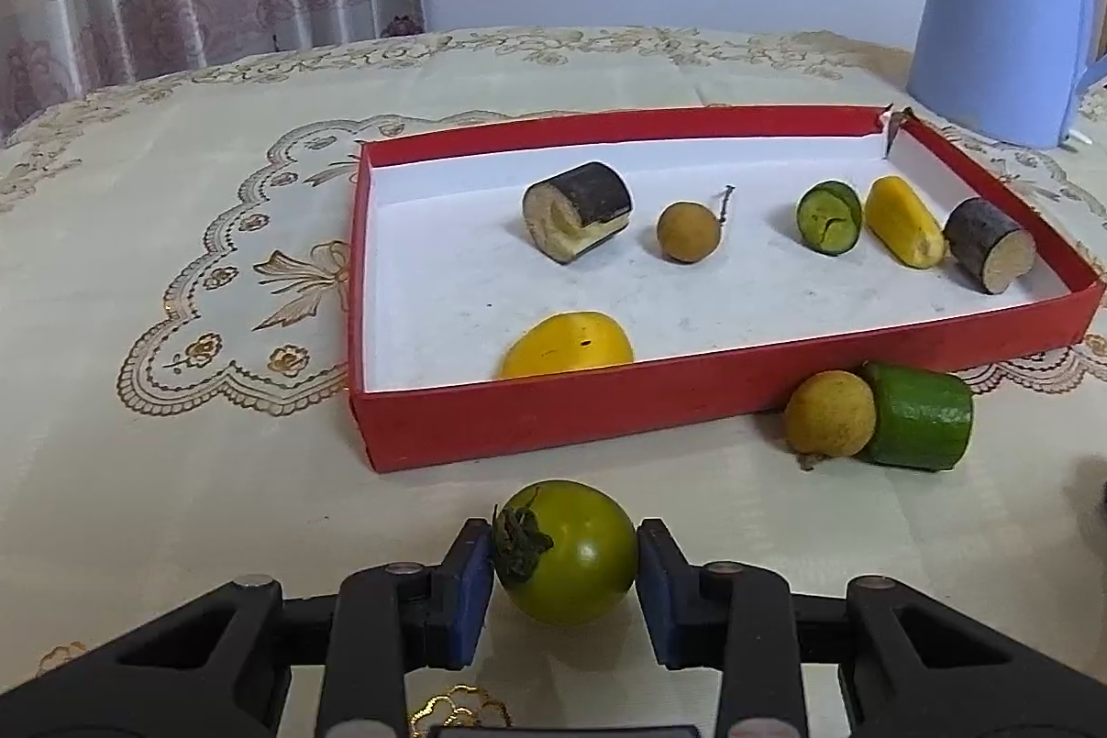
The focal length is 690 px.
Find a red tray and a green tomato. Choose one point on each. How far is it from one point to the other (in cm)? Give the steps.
Red tray: pixel (570, 409), depth ~ 20.5 cm
Green tomato: pixel (568, 551), depth ~ 13.5 cm
Offset in the image plane ~ 2.5 cm
Depth offset = 20.5 - 13.5 = 7.0 cm
Total distance = sqrt(offset in the image plane**2 + depth offset**2) = sqrt(2.5**2 + 7.0**2) = 7.4 cm
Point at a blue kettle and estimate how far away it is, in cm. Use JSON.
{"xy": [1020, 5], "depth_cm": 38.8}
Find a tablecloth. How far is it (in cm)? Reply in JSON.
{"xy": [112, 404], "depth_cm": 23.6}
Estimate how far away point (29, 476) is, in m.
0.20
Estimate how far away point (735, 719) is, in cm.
6.3
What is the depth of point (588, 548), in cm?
13.6
